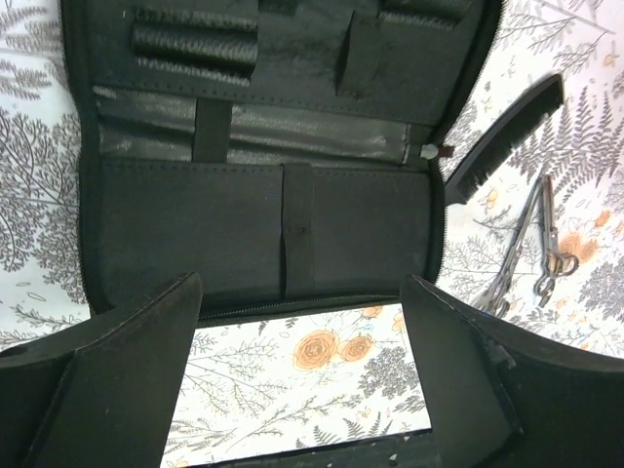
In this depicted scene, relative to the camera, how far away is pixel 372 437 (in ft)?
1.305

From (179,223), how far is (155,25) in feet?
0.313

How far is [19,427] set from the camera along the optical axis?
5.9 centimetres

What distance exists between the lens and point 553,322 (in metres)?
0.452

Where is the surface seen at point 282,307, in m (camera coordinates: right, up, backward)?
(-0.013, -0.041, -0.222)

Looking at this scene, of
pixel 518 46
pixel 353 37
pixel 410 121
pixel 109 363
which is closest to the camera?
pixel 109 363

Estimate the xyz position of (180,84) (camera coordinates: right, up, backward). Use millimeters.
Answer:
(-58, 72, -179)

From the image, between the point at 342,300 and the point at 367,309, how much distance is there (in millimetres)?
71

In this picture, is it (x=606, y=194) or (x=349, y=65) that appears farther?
(x=606, y=194)

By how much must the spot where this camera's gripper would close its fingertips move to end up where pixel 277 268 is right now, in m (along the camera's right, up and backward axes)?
(-0.015, 0.000, -0.076)

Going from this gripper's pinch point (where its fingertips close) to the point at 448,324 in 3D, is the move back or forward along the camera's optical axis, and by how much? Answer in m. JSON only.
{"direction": "back", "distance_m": 0.046}

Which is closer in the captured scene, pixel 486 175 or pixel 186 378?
pixel 186 378

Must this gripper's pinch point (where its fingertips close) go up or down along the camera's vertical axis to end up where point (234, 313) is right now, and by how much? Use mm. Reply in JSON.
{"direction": "down", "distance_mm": 23}

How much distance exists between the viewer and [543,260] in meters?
0.386

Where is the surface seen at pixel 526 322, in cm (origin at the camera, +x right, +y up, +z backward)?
(24.8, -9.5, -42.4)

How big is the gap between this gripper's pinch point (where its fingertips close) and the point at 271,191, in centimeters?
8.7

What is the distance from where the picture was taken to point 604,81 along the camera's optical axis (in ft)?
1.023

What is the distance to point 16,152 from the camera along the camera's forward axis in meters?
0.172

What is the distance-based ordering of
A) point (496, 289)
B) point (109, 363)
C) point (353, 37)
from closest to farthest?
point (109, 363) < point (353, 37) < point (496, 289)

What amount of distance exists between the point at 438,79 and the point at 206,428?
0.297m

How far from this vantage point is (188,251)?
213 millimetres

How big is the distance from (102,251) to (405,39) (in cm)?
19.9

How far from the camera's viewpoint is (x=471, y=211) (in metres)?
0.312

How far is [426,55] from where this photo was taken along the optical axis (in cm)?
22.3

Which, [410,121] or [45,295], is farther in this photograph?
[410,121]

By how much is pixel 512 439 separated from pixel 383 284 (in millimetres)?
184

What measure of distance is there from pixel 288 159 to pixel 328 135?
0.088 feet
